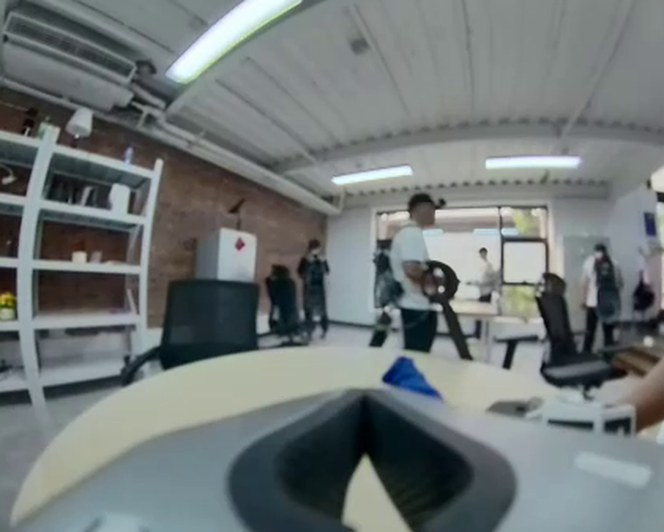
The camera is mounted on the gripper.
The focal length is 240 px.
<question>If I'm looking through this camera, how far away is the spot at pixel x=469, y=247? Tell me briefly.</question>
<answer>Roughly 13.5 feet from the viewpoint.</answer>
<question>If I'm looking through this camera, how far away is the spot at pixel x=521, y=117? Tell me briefly.</question>
<answer>Roughly 6.4 feet from the viewpoint.</answer>
<question>If I'm looking through this camera, how far away is the spot at pixel x=289, y=234? Tell me briefly.</question>
<answer>Roughly 14.5 feet from the viewpoint.</answer>
<question>If I'm looking through this camera, how far away is the spot at pixel x=448, y=250? Tell me briefly.</question>
<answer>Roughly 14.1 feet from the viewpoint.</answer>
<question>If I'm looking through this camera, how far away is the spot at pixel x=289, y=359? Tell me briefly.</question>
<answer>Roughly 2.4 feet from the viewpoint.</answer>
<question>If I'm looking through this camera, how far away is the spot at pixel x=339, y=62? Tell me briefly.</question>
<answer>Roughly 5.8 feet from the viewpoint.</answer>
